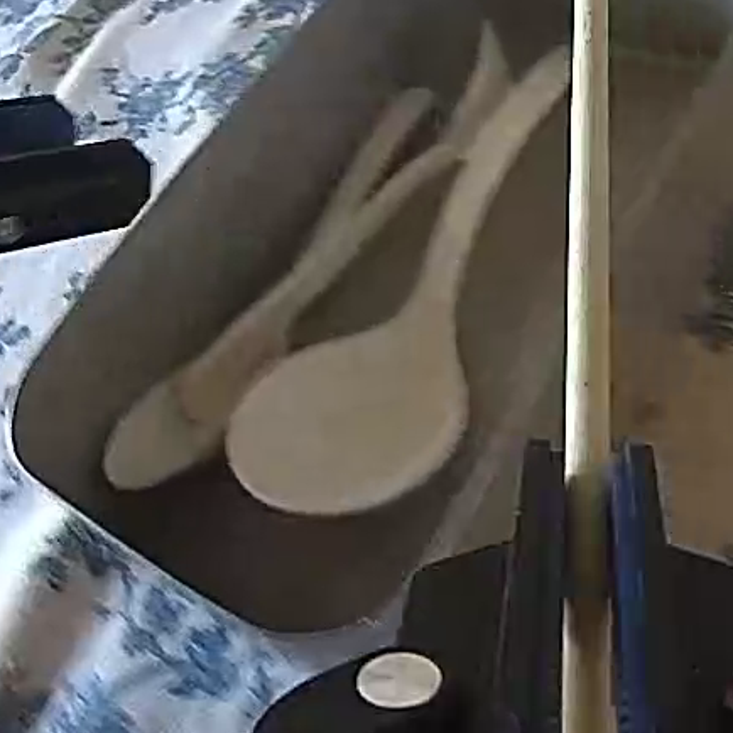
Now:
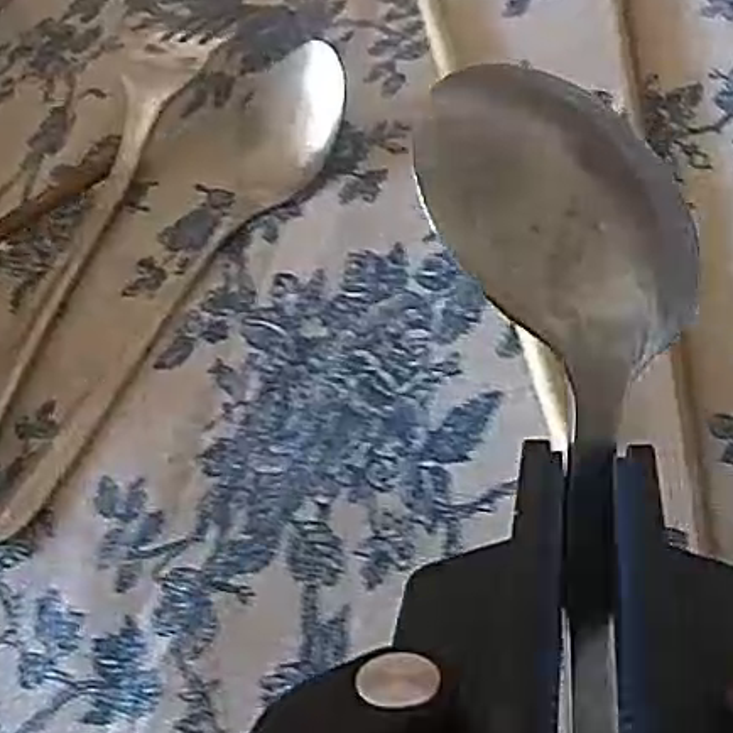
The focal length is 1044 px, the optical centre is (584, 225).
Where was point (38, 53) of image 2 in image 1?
out of view
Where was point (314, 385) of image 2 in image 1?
out of view
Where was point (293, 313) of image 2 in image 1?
out of view
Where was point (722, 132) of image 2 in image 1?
out of view
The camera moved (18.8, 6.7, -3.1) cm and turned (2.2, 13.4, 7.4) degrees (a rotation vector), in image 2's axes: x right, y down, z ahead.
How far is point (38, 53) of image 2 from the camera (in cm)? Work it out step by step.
In image 1: out of view, so can't triangulate
Depth by eye ≈ 30.5 cm
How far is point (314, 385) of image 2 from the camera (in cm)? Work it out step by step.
In image 1: out of view, so can't triangulate
Depth by eye ≈ 21.4 cm
